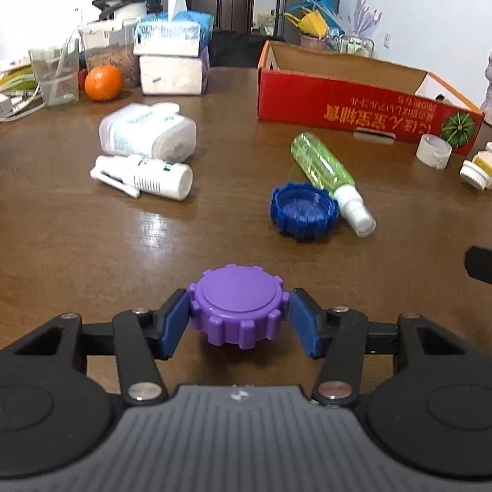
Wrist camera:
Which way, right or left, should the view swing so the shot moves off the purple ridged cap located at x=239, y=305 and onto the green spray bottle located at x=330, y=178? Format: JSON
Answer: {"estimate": "right"}
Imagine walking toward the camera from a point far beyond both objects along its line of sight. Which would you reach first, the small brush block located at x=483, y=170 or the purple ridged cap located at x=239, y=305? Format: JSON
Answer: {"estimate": "the small brush block"}
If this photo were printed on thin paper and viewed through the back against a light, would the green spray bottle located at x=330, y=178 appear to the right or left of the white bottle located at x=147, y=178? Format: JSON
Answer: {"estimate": "left"}
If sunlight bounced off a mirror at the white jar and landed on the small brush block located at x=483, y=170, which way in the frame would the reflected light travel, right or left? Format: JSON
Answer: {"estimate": "right"}
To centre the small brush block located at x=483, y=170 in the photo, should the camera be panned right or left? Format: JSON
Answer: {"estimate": "right"}
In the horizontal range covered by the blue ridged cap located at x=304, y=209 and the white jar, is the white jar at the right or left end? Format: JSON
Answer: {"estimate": "left"}
